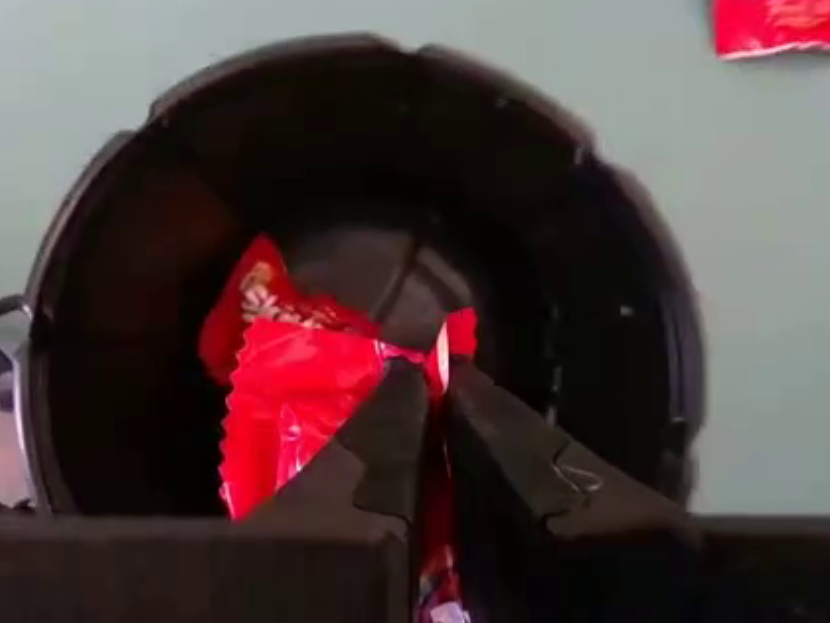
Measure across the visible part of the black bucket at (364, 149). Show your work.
Physical size ≈ 16.0 cm
Edge pixels: (30, 285), (678, 261)
Size in pixels = √((678 − 30)² + (285 − 261)²) = 648 px
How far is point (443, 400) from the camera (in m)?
0.09
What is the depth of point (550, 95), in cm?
30.5
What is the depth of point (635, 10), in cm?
30.9
